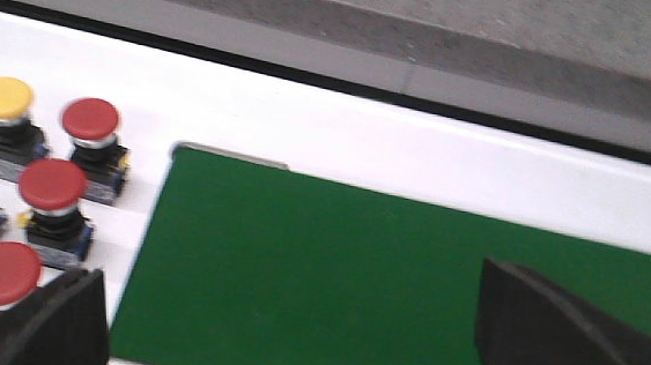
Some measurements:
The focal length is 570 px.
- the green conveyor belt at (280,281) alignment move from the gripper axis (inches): 0.2 to the left, 4.1 down
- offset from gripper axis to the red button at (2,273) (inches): 5.8 to the left, 3.2 down
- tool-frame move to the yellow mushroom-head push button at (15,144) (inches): 7.4 to the left, 1.9 down, 11.3 forward
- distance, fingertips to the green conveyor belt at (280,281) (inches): 8.6
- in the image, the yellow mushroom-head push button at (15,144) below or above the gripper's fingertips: above
